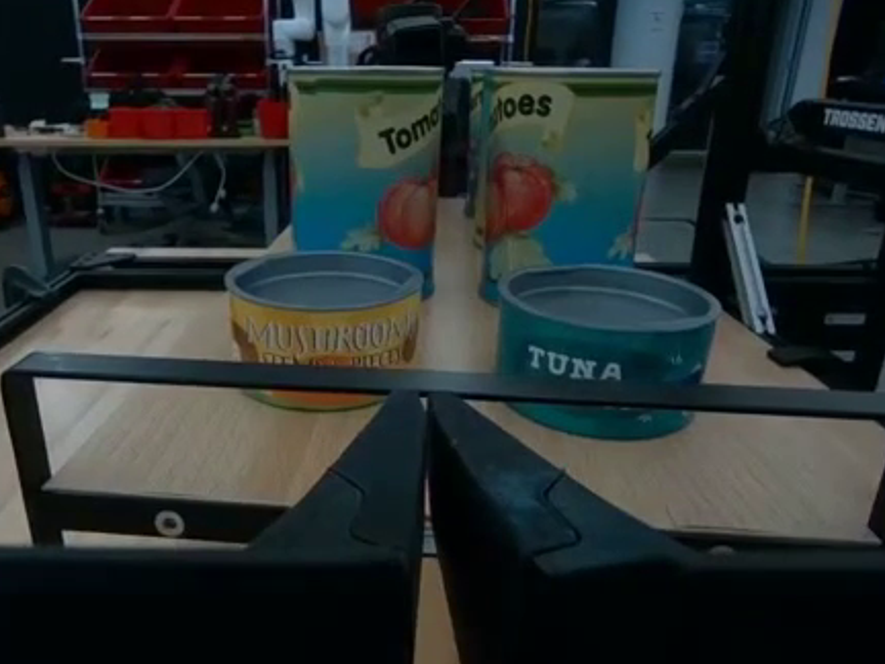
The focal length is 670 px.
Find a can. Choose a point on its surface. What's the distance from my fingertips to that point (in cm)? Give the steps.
Where the fingertips would meet: at (436, 429), depth ~ 11.0 cm
Can: at (363, 113), depth ~ 26.3 cm
Forward = object depth - fingertip depth = 26.3 - 11.0 = 15.3 cm
Right of the fingertips ~ -1.5 cm
Down from the fingertips ~ -9.8 cm
Total distance = sqrt(forward**2 + right**2 + down**2) = sqrt(15.3**2 + (-1.5)**2 + (-9.8)**2) = 18.2 cm
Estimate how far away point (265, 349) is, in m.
0.202
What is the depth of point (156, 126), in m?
3.100
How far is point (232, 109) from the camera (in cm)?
310.8
